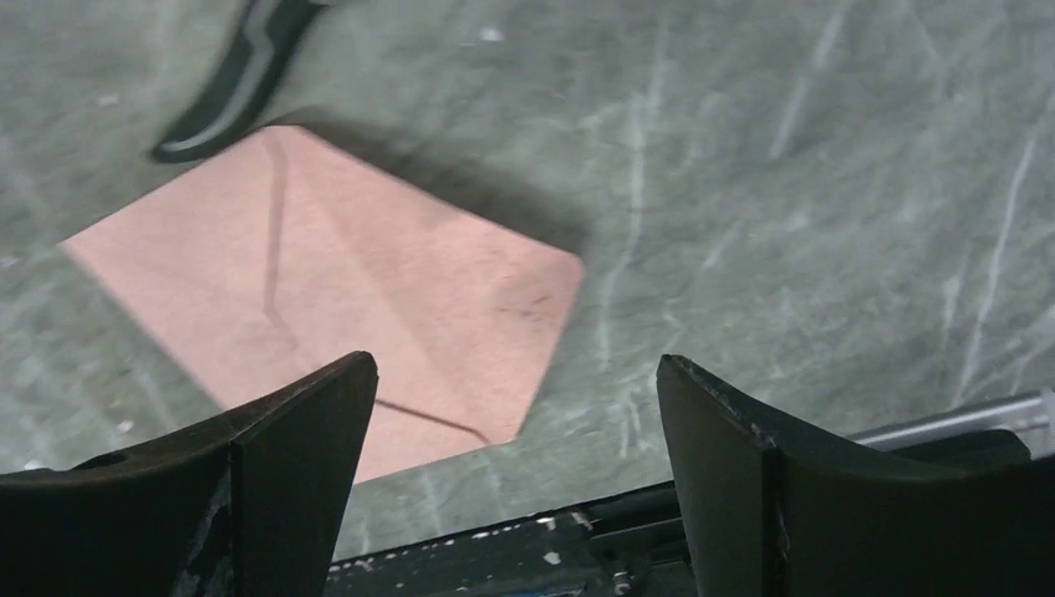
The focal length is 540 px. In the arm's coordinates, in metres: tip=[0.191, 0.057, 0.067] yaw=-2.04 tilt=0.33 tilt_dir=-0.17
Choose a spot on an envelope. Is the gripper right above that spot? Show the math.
Envelope: at (336, 286)
Where the gripper would land: (535, 277)
Gap right in the image: about -0.081 m
Gap up in the image: about -0.017 m
Image right, in the arm's axes = (cos(yaw), sin(yaw)) = (cos(-2.04), sin(-2.04)) = (-0.452, -0.892)
Image up, in the arm's axes = (-sin(yaw), cos(yaw)) = (0.892, -0.452)
Move = gap right * image right + gap up * image up = -0.081 * (-0.452, -0.892) + (-0.017) * (0.892, -0.452) = (0.021, 0.080) m
Target = tip + move = (0.191, 0.057) + (0.021, 0.080) = (0.212, 0.137) m
Distance to move = sqrt(0.021^2 + 0.080^2) = 0.083 m
Lined up (within 0.02 m)? 0.083 >= 0.02, so no
